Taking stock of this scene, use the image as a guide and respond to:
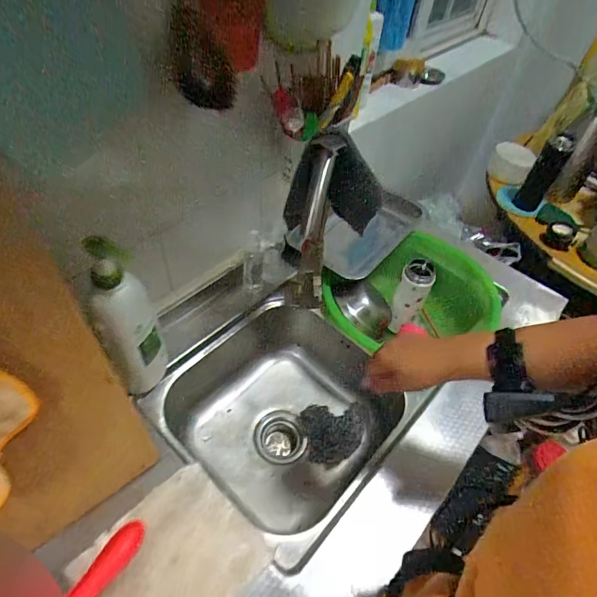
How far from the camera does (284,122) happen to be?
609 mm

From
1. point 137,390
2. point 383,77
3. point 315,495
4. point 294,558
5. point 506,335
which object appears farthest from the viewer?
point 383,77

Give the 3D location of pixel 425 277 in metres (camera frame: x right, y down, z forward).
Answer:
(0.241, -0.040, 0.776)

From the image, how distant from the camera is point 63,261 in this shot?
45.2cm

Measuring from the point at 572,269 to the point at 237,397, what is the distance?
2.531 feet

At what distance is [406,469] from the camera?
629 millimetres

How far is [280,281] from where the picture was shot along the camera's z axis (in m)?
0.844

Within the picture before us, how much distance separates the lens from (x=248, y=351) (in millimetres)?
887

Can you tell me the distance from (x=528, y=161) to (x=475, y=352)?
799 mm

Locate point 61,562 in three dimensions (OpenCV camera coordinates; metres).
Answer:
(-0.286, 0.317, 0.492)

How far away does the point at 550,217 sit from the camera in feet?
3.314

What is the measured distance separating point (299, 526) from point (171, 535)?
0.891 ft

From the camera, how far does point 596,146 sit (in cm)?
90.3

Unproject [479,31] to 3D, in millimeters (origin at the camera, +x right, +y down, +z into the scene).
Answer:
(448, -662, 1014)

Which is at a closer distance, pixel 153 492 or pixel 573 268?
pixel 153 492

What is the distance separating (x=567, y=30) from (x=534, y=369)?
1.047 m

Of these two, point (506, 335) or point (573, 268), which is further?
point (573, 268)

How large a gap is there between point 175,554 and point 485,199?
3.281 feet

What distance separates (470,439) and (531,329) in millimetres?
257

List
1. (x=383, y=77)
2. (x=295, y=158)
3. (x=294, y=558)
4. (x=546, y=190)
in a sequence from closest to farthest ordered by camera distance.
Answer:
(x=294, y=558) → (x=295, y=158) → (x=383, y=77) → (x=546, y=190)

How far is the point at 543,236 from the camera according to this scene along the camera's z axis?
93.9 centimetres

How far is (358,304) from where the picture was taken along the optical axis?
0.833m

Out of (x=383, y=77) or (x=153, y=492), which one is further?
(x=383, y=77)
